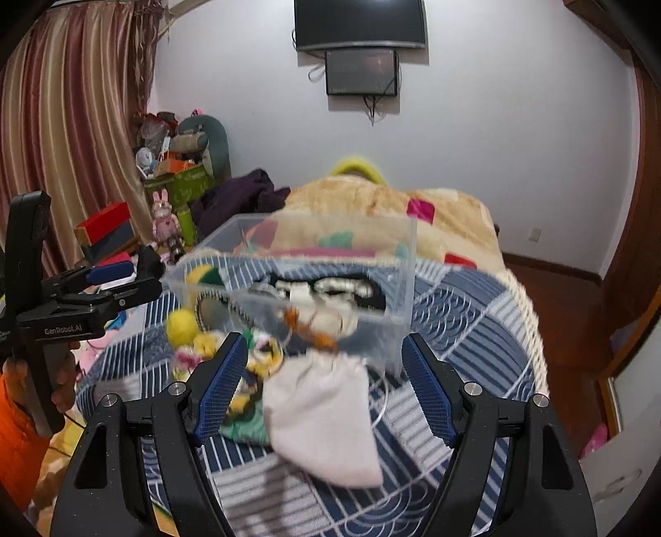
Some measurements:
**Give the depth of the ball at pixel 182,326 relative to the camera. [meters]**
0.234 m

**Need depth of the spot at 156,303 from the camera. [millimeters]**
335 mm

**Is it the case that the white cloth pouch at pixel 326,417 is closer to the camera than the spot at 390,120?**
yep

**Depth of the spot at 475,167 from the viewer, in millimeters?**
1222 mm

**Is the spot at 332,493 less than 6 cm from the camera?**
nope

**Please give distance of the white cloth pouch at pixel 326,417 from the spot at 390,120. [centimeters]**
151.7 cm

